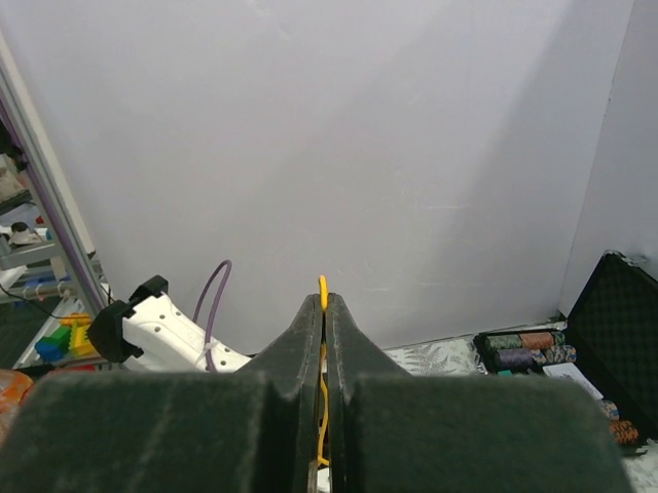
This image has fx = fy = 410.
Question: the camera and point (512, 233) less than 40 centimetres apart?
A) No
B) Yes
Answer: A

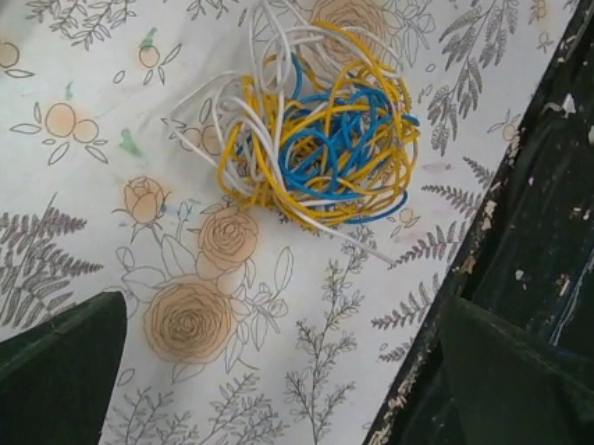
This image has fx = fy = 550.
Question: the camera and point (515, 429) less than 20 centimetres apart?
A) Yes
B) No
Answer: A

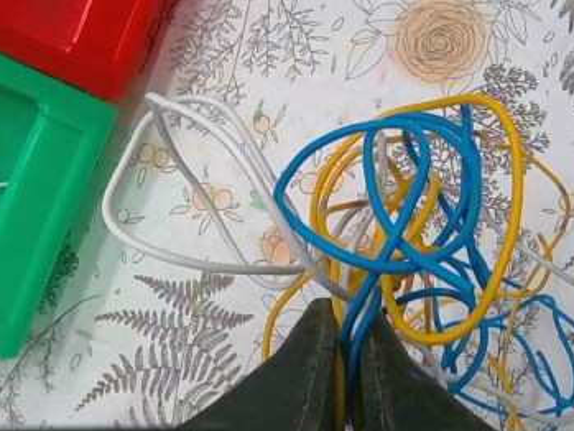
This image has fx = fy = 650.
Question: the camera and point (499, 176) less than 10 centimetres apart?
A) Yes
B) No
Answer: B

